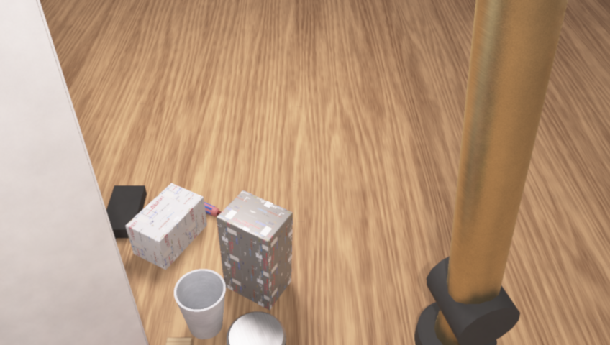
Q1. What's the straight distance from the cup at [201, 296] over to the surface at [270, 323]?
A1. 0.114 m

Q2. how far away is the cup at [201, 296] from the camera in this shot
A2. 0.804 m

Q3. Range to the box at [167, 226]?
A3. 0.858 m

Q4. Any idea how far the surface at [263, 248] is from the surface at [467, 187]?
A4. 0.308 m

